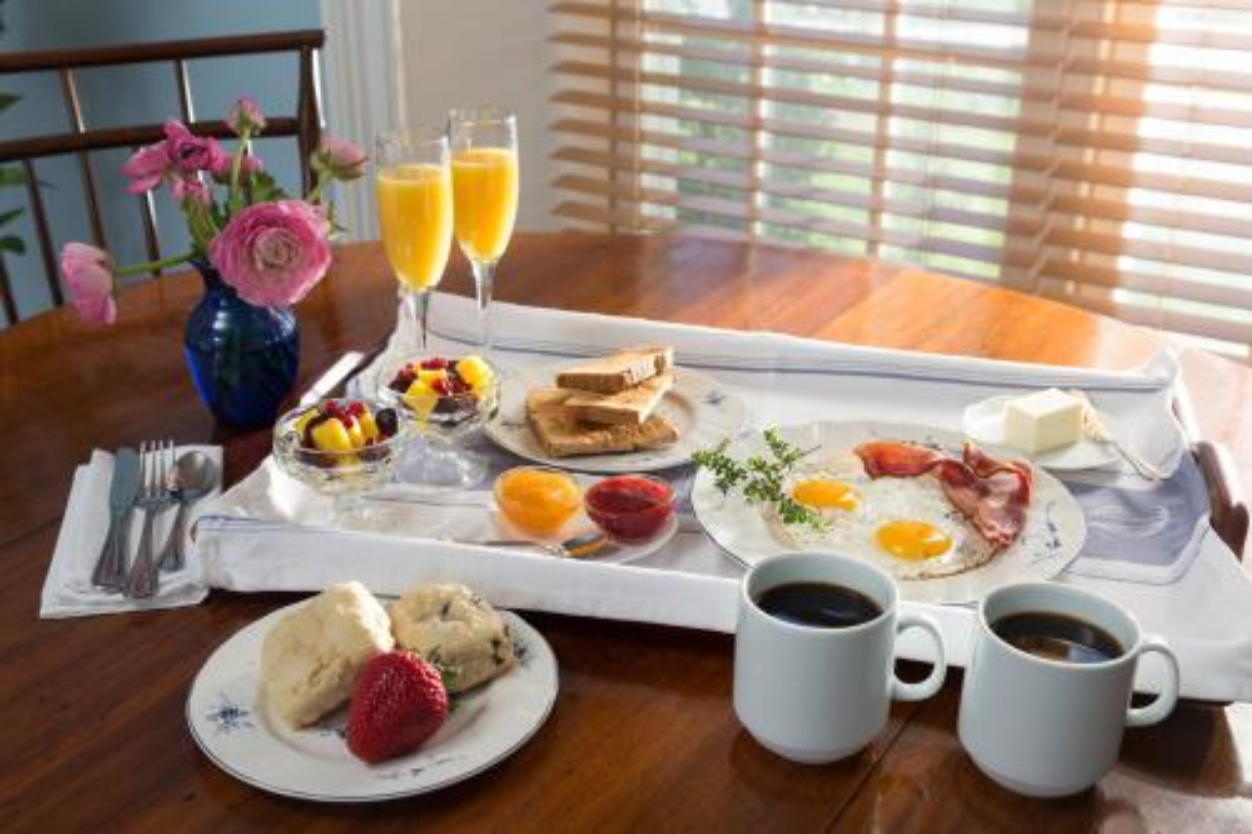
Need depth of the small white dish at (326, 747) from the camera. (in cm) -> 119.9 centimetres
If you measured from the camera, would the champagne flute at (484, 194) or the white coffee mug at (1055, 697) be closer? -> the white coffee mug
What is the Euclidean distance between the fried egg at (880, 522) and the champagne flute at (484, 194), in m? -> 0.448 metres
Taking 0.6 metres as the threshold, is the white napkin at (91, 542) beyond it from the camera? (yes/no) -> yes
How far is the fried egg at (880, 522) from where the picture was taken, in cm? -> 138.4 centimetres
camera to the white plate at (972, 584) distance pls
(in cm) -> 132.1 centimetres
